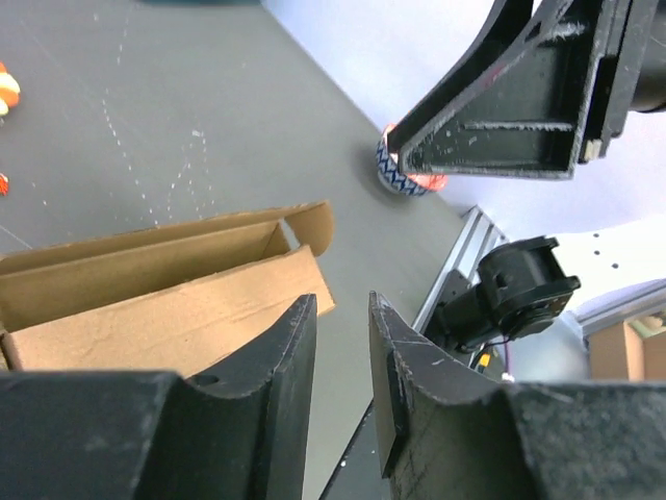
> need distance point [297, 389] to point [440, 99]
(Unit: m) Format: JSON
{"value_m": 0.196}
> I want to know how far point [297, 389] is from the camera. (Unit: m) Format: JSON
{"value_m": 0.084}
> Tell me how far into the scene point [432, 36] sits, measured from the camera. (Unit: m) Format: JSON
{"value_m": 0.632}
> Find the distance between point [440, 99] and the camera. (Unit: m) Format: JSON
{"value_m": 0.229}
> Point [261, 309] and point [586, 176]: which one is nearer to the camera? Format: JSON
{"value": "point [261, 309]"}
> How far do you reckon point [507, 159] is from point [261, 309] in m? Format: JSON
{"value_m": 0.159}
> how far away is point [389, 353] from the camera in this shot
(Unit: m) Format: JSON
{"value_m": 0.089}
> Camera distance of point [507, 159] in m? Format: JSON
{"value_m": 0.200}
